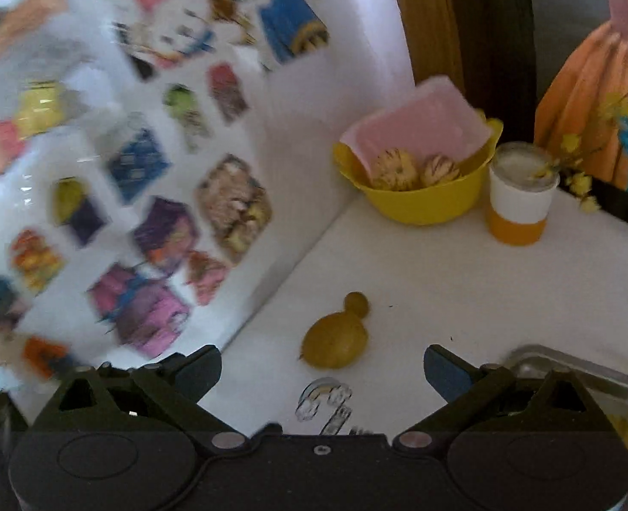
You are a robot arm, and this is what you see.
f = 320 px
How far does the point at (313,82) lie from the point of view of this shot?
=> 35.9 cm.
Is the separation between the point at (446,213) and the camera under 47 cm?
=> Yes.
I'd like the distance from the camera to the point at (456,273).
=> 35.0 cm.
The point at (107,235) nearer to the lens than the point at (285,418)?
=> Yes.
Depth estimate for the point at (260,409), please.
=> 30.9 cm.
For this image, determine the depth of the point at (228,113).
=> 28.4 cm.
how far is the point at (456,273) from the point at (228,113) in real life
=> 30.4 cm.
